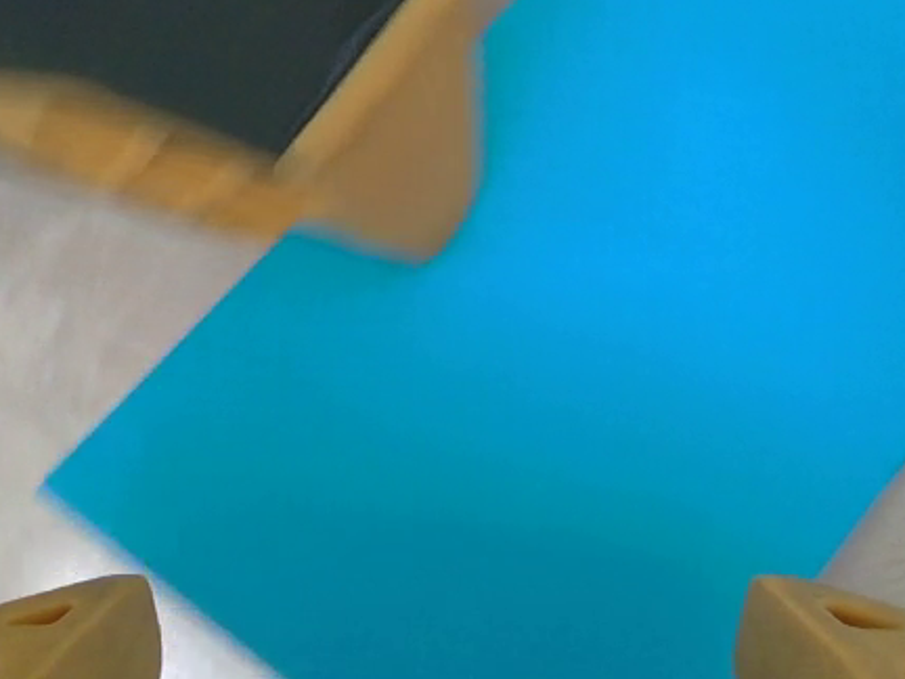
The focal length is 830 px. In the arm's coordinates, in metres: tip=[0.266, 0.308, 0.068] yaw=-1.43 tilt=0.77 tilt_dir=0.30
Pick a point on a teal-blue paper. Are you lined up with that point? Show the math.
Teal-blue paper: pixel (480, 489)
Where the gripper would land if lowered vertically: (475, 604)
Gap right in the picture ≈ 0.001 m
Gap up in the picture ≈ 0.016 m
Picture right, in the arm's axes = (cos(yaw), sin(yaw)) = (cos(-1.43), sin(-1.43)) = (0.140, -0.990)
Picture up, in the arm's axes = (-sin(yaw), cos(yaw)) = (0.990, 0.140)
Move = gap right * picture right + gap up * picture up = 0.001 * (0.140, -0.990) + 0.016 * (0.990, 0.140) = (0.016, 0.001) m
New position = tip + move = (0.266, 0.308) + (0.016, 0.001) = (0.282, 0.309) m
Length of the move = sqrt(0.016^2 + 0.001^2) = 0.016 m
Lined up (within 0.02 m)? 0.016 < 0.02, so yes
